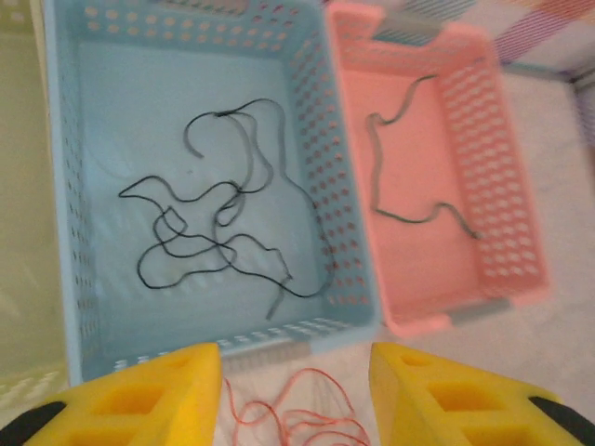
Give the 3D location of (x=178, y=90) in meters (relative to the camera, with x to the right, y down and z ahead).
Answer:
(-0.105, -0.123, 0.334)

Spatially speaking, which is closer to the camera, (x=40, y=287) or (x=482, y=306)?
(x=40, y=287)

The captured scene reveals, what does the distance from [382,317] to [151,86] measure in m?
0.279

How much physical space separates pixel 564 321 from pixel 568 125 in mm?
311

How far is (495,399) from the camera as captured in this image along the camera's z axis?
0.064 meters

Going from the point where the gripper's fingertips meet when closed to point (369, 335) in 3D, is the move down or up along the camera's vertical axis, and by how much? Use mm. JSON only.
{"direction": "down", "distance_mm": 48}

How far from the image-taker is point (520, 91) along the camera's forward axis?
0.541m

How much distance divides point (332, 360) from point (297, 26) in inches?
12.29

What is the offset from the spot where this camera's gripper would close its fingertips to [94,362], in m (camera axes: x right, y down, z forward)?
(-0.129, 0.055, 0.142)

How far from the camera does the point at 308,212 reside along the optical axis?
0.359 meters

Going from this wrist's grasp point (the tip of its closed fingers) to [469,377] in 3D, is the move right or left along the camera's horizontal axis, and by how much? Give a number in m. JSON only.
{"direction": "right", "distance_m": 0.034}

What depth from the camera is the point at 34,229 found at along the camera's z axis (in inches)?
10.68

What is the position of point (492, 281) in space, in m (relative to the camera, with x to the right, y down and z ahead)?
(0.229, 0.065, 0.414)

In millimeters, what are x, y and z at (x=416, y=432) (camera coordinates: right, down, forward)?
(21, 36, 62)

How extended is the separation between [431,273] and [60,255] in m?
0.353

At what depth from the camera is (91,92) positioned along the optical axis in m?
0.304

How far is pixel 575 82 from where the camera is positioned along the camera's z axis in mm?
627

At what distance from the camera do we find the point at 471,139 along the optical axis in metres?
0.424

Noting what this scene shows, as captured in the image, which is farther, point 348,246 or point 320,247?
point 320,247

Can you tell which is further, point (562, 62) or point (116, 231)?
point (562, 62)

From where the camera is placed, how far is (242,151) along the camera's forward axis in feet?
1.139

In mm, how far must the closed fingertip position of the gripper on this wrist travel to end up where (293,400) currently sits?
263

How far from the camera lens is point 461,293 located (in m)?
0.407

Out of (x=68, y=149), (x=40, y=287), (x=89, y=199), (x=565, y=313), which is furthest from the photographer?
(x=565, y=313)

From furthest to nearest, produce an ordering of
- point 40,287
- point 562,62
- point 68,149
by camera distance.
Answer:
point 562,62
point 40,287
point 68,149

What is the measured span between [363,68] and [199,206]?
248 mm

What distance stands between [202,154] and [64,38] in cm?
12.9
